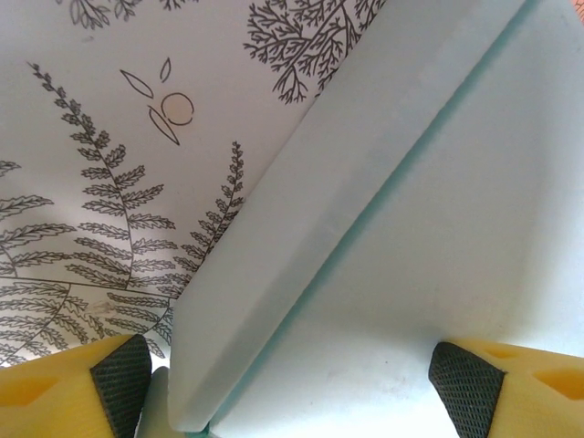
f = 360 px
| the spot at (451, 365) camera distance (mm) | 94 |
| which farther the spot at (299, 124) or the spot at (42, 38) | spot at (299, 124) |
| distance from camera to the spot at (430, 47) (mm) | 63 |
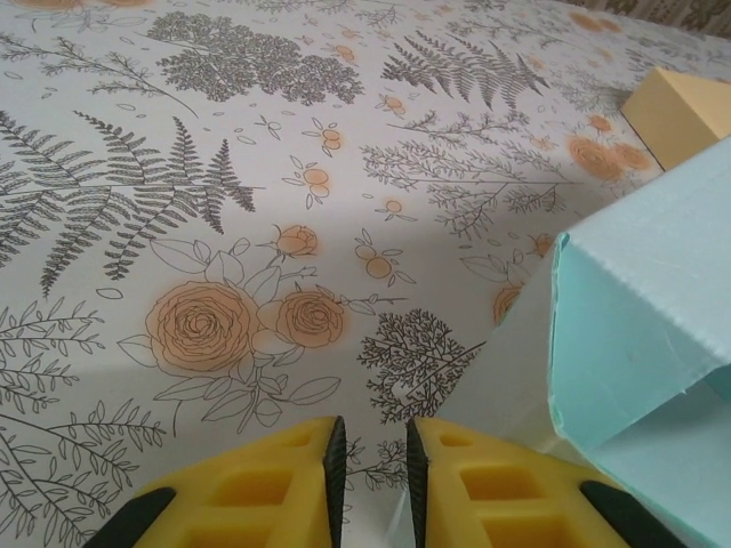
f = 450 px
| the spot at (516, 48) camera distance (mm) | 396 |
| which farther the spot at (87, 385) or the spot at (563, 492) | spot at (87, 385) |
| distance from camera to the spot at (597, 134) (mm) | 345 |
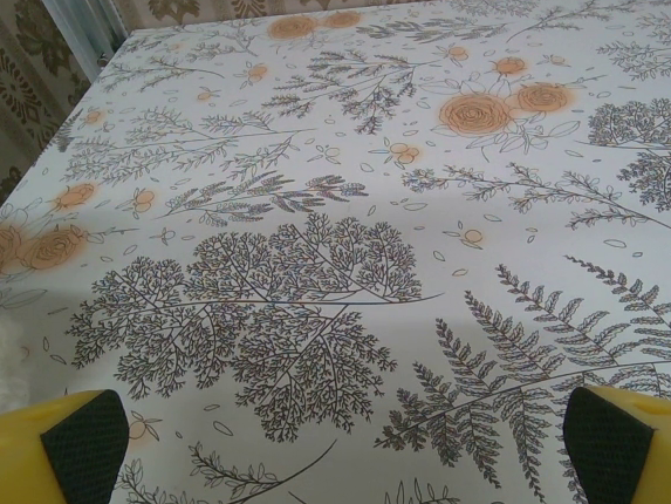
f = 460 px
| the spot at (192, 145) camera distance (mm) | 279 |
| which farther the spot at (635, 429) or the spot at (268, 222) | spot at (268, 222) |
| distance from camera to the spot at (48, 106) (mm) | 389 |
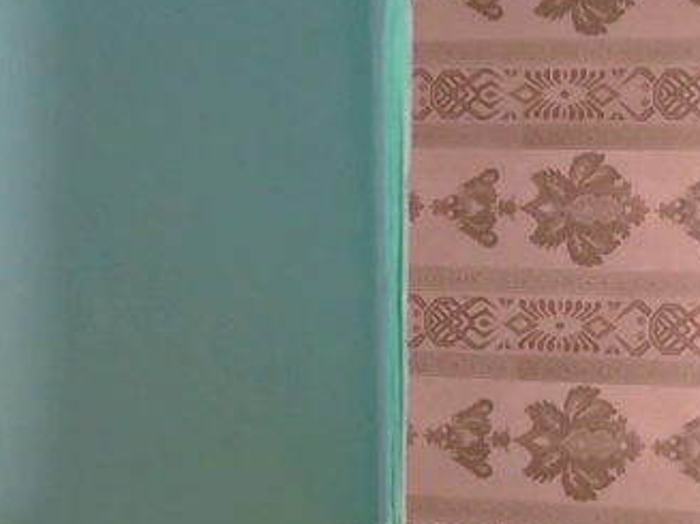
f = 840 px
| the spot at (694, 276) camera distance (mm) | 492 |
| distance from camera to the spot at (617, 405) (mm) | 497 |
